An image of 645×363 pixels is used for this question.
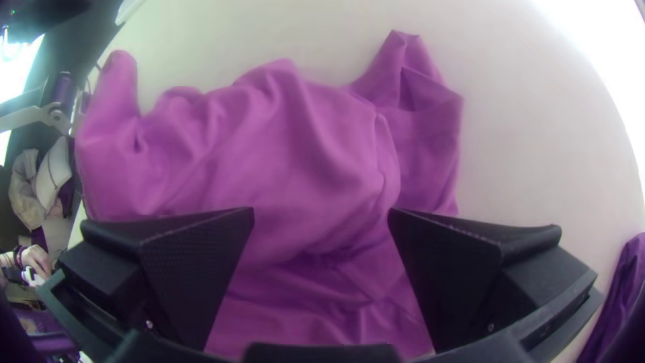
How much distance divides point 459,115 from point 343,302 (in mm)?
142

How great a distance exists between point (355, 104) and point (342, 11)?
0.443 ft

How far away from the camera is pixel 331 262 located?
0.389 feet

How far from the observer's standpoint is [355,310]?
11.6cm

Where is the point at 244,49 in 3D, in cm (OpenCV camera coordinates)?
(-8.1, -10.8, 21.1)

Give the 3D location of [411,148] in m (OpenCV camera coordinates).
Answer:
(0.062, -0.004, 0.153)

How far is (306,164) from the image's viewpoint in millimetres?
116

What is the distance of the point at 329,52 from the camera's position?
0.624ft

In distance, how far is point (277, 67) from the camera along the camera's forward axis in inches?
5.71

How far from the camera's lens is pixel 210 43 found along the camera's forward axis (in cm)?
22.6

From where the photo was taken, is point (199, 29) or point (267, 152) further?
point (199, 29)

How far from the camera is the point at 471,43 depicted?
167mm

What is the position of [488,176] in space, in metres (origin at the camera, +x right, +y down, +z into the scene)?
(0.127, 0.017, 0.144)

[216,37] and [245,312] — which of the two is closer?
[245,312]

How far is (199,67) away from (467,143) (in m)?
0.275

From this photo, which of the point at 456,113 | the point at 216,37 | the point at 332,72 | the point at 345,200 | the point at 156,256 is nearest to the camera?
the point at 156,256

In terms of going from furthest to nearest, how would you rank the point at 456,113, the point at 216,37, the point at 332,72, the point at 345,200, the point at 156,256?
1. the point at 216,37
2. the point at 332,72
3. the point at 456,113
4. the point at 345,200
5. the point at 156,256

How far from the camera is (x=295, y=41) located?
0.200m

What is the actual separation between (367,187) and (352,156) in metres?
0.017

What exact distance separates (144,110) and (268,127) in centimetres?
23.1

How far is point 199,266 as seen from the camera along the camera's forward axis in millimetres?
62

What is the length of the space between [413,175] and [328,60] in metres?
0.118

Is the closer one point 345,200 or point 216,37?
point 345,200
